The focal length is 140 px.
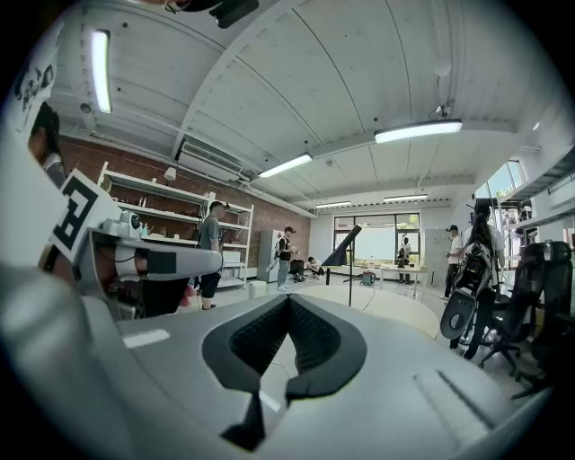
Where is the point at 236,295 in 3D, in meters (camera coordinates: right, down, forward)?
(-0.965, 1.195, 2.223)

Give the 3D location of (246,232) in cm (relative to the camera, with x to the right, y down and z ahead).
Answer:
(-102.7, 7.5, 311.5)

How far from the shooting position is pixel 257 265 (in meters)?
3.458

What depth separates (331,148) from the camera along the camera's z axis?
1.775 m

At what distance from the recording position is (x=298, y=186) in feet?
11.526

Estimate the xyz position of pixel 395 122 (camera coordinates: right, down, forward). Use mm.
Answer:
(1316, -1330, 1172)

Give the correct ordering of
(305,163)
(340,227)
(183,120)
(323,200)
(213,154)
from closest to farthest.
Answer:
(183,120) < (213,154) < (305,163) < (323,200) < (340,227)

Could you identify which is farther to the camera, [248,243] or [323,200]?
[323,200]

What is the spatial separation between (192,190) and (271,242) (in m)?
2.069

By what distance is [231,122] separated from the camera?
1.507 metres

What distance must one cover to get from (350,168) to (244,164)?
83.65 inches

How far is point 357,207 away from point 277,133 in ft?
12.802

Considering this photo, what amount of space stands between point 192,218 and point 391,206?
526.5 cm

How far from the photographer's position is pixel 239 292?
235.5cm

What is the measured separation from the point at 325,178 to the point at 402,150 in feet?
5.446

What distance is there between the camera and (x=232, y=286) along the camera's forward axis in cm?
262.2

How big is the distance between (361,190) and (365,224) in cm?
192.6

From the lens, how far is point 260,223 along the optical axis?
11.916 feet

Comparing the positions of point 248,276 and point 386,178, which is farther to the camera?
point 248,276

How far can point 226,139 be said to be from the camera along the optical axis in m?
1.847

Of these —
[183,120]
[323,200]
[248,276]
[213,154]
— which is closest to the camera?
[183,120]

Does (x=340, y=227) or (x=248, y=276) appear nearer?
(x=248, y=276)

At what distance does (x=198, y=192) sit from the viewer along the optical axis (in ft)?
7.913
